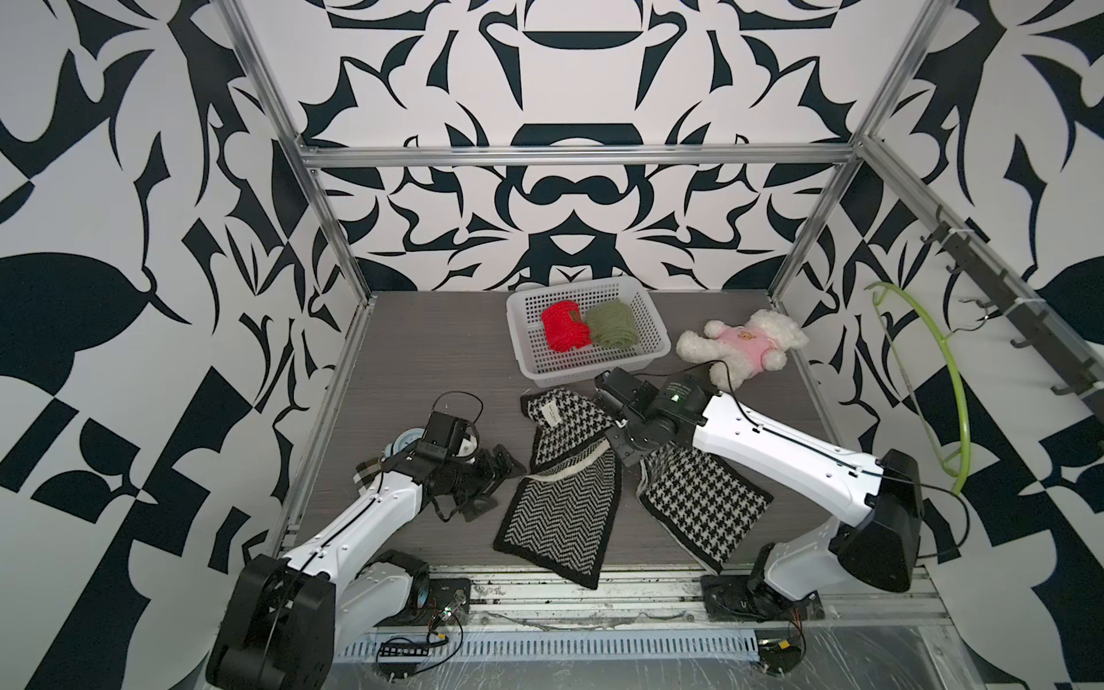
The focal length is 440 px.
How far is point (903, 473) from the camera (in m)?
0.43
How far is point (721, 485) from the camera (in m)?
0.88
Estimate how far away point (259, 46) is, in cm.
78.7
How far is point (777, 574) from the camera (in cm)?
61.9
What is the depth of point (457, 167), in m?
0.98
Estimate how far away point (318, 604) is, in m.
0.40
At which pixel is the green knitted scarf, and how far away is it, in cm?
(612, 324), 106.1 cm
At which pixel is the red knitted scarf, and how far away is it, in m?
(563, 333), 1.041 m
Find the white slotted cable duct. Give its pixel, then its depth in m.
(687, 643), 0.723 m
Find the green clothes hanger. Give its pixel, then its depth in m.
(963, 479), 0.656 m
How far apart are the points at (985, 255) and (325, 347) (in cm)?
122.6
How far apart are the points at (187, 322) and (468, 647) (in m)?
0.68
